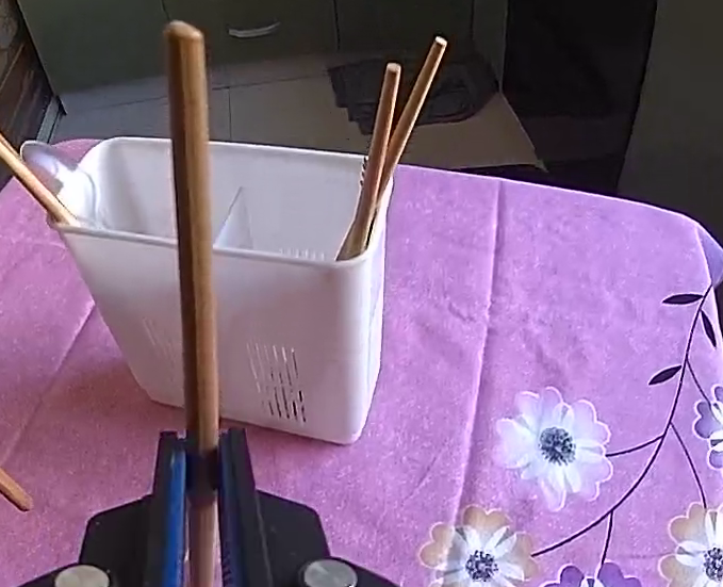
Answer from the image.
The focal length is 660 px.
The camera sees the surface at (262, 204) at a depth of 30.2 cm.
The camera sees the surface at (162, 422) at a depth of 37.1 cm.
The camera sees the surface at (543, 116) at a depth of 145.6 cm.
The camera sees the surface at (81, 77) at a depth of 174.2 cm.
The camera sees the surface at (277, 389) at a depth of 32.5 cm.
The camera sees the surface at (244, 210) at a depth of 30.5 cm.
